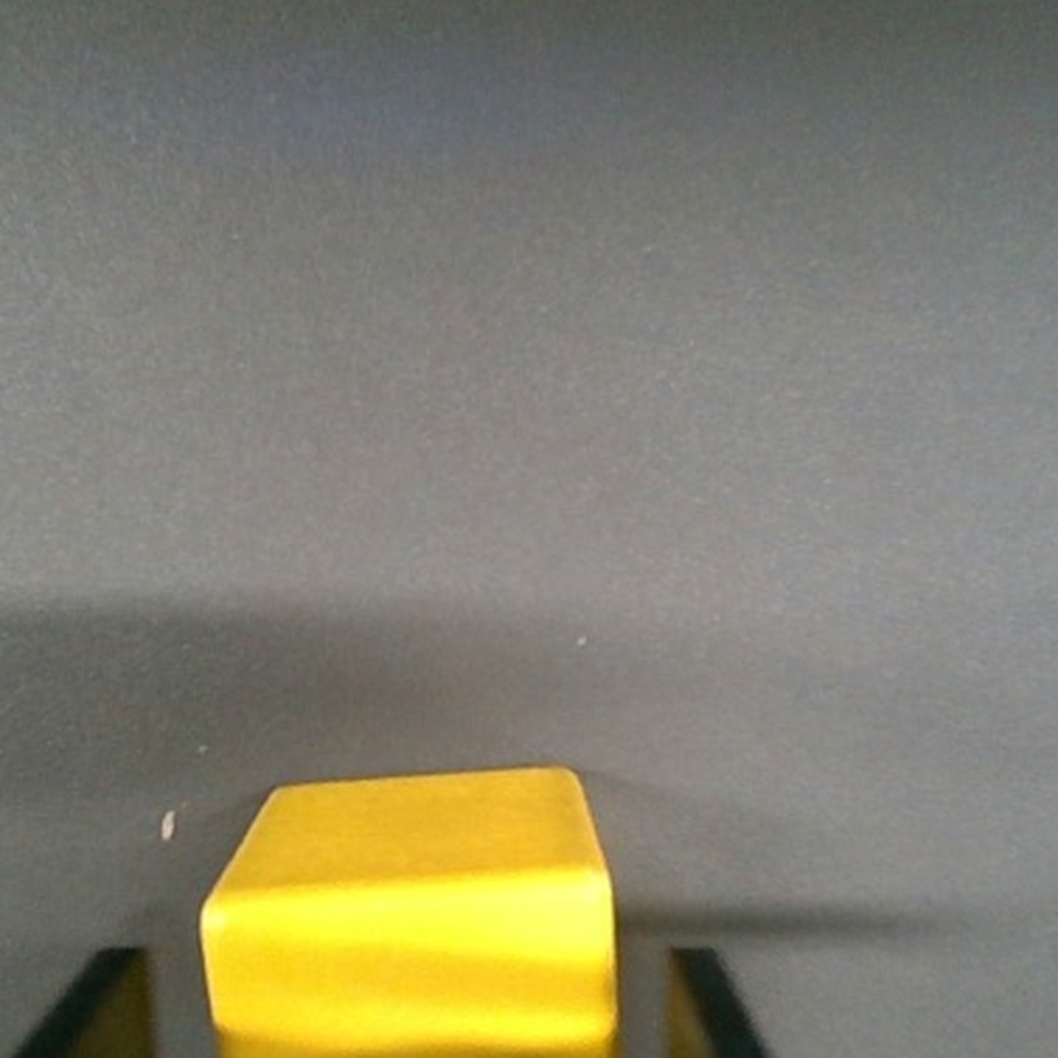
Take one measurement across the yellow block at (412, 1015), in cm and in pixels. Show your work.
Physical size ≈ 4.7 cm
Edge pixels: (217, 1030), (615, 1001)
Apparent size = √((615 − 217)² + (1030 − 1001)²) = 399 px
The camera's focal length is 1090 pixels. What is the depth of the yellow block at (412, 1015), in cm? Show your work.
Distance = focal length × physical size ÷ apparent size = 1090 × 4.7 ÷ 399 = 12.8 cm
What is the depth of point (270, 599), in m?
0.172
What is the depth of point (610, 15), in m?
0.162
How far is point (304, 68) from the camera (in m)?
0.163
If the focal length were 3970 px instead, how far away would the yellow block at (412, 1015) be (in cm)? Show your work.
Distance = focal length × physical size ÷ apparent size = 3970 × 4.7 ÷ 399 = 46.8 cm
